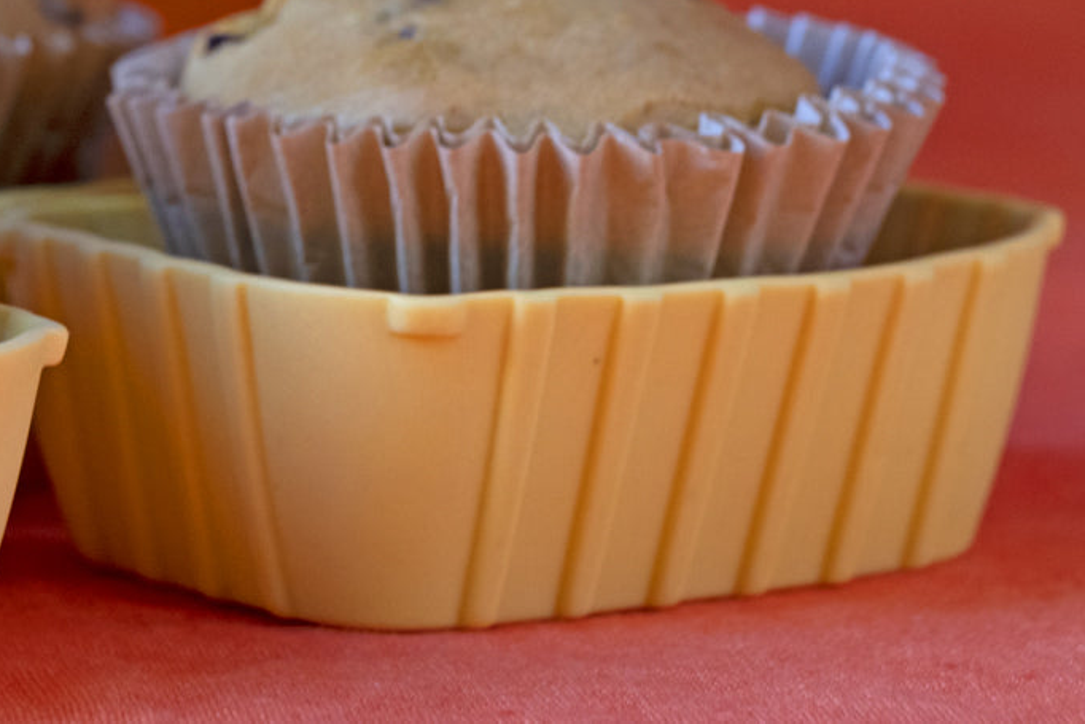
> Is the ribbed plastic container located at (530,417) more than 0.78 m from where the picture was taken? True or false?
False.
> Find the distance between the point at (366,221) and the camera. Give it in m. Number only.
0.328
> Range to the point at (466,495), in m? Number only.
0.315
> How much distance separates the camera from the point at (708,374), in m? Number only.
0.320
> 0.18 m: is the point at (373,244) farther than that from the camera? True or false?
True.
